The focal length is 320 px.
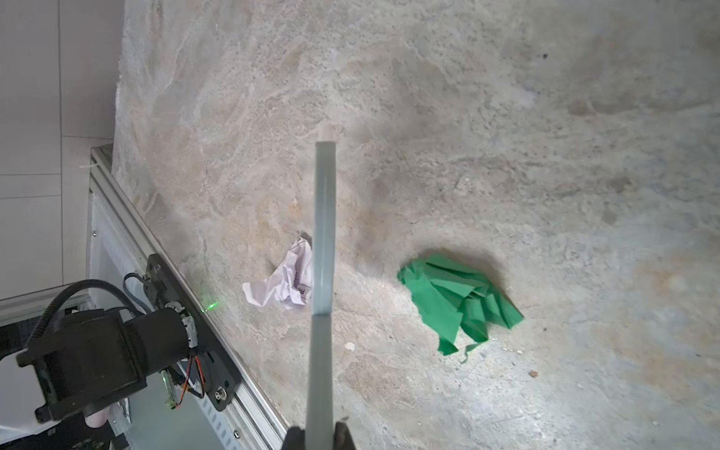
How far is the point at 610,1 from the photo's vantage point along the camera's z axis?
157 millimetres

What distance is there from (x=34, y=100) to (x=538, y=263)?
0.57 m

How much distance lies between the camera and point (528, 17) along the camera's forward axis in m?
0.17

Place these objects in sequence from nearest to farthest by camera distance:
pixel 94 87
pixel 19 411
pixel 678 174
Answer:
pixel 678 174 → pixel 19 411 → pixel 94 87

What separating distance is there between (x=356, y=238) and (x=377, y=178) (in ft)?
0.14

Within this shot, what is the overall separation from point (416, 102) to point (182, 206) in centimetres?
27.7

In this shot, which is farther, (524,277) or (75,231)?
(75,231)

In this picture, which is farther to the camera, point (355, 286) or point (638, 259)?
point (355, 286)

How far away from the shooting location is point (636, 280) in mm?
159

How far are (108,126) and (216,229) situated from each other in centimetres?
31.2

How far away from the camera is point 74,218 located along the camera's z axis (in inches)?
19.08

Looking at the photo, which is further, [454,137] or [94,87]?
[94,87]

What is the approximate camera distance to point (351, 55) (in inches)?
8.51

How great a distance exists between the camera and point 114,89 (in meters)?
0.44

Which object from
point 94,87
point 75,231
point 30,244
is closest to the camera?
point 94,87

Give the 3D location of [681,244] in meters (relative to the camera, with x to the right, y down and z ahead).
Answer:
(0.126, 0.009, 0.152)

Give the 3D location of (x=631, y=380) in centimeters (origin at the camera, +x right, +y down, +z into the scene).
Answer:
(12.2, 6.7, 16.2)

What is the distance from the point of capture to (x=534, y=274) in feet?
0.58

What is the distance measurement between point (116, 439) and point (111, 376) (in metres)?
0.51

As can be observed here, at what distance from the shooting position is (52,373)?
225 mm

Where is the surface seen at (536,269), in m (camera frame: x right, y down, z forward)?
(0.086, 0.023, 0.177)

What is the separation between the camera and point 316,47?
22.9 cm
